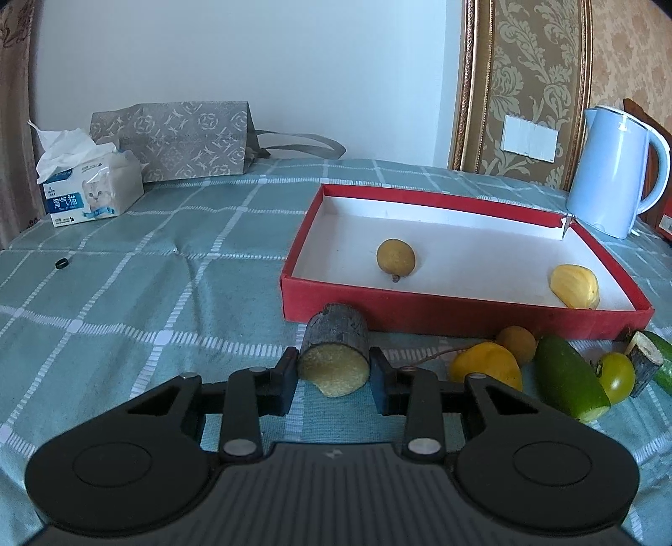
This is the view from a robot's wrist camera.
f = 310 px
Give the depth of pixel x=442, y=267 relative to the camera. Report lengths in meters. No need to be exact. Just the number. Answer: 0.26
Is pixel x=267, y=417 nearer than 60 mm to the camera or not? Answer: nope
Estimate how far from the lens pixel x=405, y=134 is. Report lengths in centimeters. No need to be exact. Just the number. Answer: 71
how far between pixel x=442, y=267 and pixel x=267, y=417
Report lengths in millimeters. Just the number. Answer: 191
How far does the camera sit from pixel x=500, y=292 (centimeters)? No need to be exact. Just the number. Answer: 23
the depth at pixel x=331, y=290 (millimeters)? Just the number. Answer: 177
